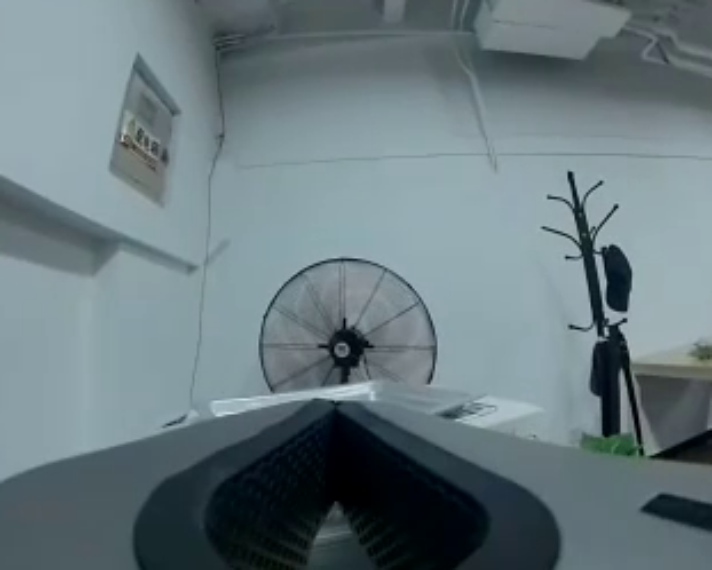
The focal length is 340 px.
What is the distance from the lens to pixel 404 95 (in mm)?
2127

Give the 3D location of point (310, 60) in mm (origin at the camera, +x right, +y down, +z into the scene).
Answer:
(-321, -1607, 2135)

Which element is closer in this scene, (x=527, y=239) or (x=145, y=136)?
(x=145, y=136)

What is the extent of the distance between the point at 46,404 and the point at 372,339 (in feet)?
4.209

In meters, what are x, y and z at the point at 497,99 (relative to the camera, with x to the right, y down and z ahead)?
(1.035, -1.289, 2.143)

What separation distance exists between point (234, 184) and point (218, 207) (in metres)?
0.178

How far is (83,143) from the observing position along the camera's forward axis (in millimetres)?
894

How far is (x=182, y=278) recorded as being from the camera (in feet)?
5.687

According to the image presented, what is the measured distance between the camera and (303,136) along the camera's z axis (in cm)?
207.2

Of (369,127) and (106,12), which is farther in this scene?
(369,127)

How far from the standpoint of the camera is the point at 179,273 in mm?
1707

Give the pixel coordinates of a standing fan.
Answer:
(346, 326)

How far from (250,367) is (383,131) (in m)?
1.651

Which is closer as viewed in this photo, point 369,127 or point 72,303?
point 72,303

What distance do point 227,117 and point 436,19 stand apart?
5.737ft

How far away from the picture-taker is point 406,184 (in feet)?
6.712

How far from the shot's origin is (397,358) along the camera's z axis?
1.539 m

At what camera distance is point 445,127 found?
6.919 feet
